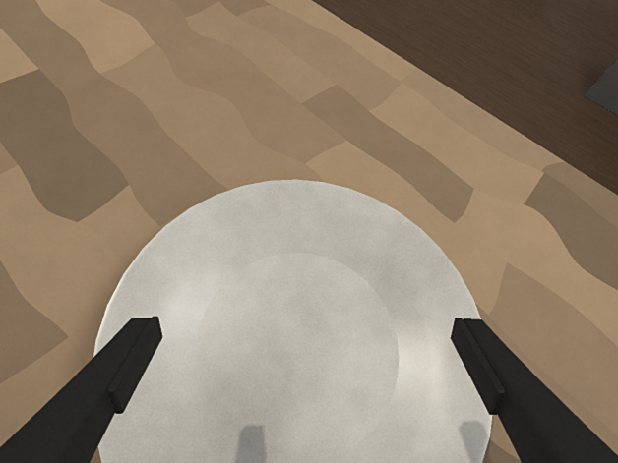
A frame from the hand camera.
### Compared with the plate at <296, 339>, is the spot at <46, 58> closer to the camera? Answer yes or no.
no

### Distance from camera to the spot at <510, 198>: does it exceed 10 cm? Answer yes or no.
yes

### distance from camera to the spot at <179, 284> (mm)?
197 mm

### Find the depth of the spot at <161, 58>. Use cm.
30.5 cm

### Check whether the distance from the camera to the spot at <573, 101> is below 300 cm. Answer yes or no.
yes

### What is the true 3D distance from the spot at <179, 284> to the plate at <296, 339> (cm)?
7.1 cm

